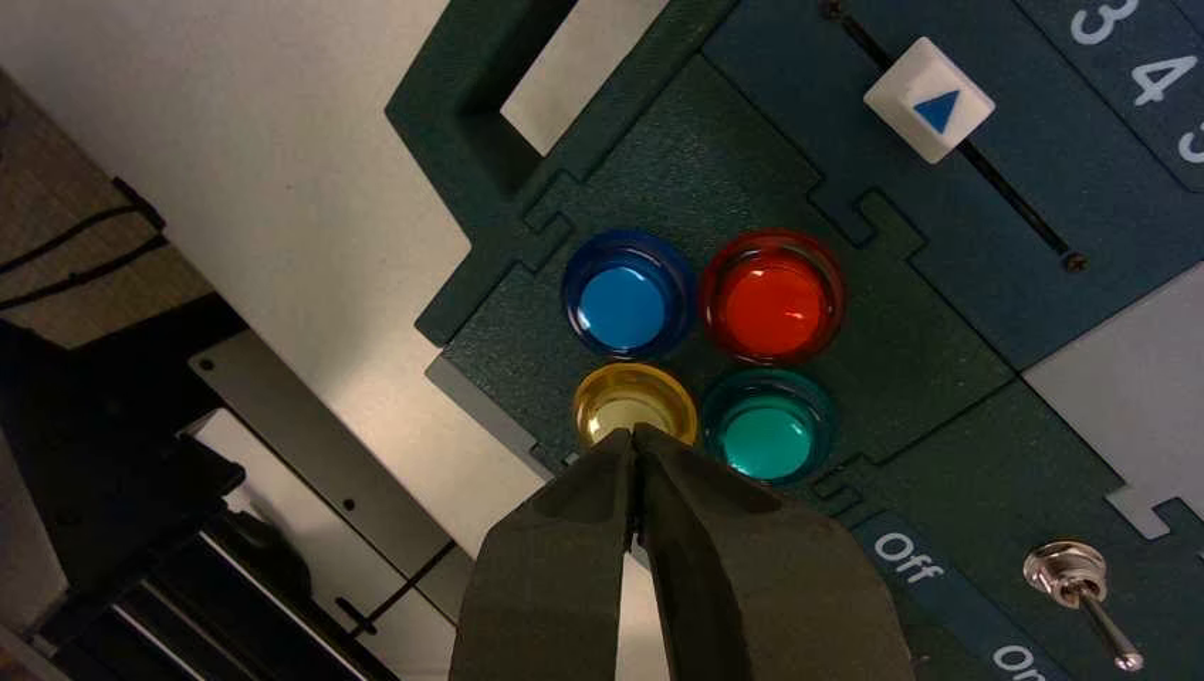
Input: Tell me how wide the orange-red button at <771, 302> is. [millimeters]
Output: The width of the orange-red button at <771, 302> is 31 mm.
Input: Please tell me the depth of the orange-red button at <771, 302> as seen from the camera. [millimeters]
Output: The distance from the camera to the orange-red button at <771, 302> is 133 mm.
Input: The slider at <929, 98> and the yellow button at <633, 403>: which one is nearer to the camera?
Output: Between the slider at <929, 98> and the yellow button at <633, 403>, the one closer to the camera is the slider.
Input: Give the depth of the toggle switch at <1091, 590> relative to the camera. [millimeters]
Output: Relative to the camera, the toggle switch at <1091, 590> sits at a depth of 143 mm.
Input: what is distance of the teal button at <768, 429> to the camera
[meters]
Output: In this image, the depth of the teal button at <768, 429> is roughly 0.145 m.
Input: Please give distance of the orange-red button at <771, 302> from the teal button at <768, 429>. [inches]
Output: Straight-line distance, the orange-red button at <771, 302> to the teal button at <768, 429>: 1.3 in.
